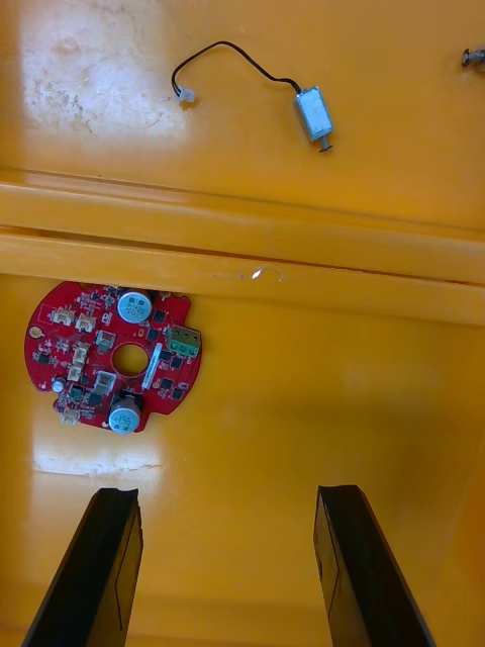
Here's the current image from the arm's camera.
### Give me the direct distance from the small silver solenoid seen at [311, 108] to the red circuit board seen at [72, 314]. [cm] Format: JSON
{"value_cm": 15.1}

